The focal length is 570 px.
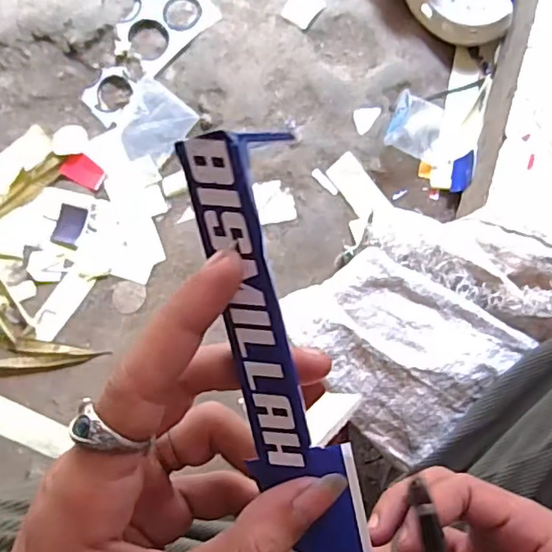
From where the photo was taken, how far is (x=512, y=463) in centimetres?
46.7

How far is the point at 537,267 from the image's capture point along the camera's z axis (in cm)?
56.4

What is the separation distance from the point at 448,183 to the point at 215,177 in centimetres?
65.6

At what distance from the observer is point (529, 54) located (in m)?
0.695

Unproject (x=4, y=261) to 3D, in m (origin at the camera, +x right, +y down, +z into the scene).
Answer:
(-0.360, -0.013, 0.872)

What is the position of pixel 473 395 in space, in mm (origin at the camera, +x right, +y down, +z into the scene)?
(199, 120, 536)

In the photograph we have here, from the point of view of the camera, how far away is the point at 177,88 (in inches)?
34.45

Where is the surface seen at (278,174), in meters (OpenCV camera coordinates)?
(0.014, -0.134, 0.819)

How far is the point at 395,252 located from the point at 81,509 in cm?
44.1

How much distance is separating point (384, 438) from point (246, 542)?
393mm

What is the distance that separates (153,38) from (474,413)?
2.255 ft

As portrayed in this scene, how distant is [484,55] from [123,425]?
804 millimetres

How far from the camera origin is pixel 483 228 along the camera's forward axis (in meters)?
0.622

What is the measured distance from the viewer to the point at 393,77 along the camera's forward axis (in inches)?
31.58

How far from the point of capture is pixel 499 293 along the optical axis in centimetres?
54.9

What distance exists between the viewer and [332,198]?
79.0 cm

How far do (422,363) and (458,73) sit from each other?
0.478m

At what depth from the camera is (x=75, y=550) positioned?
17.4 centimetres
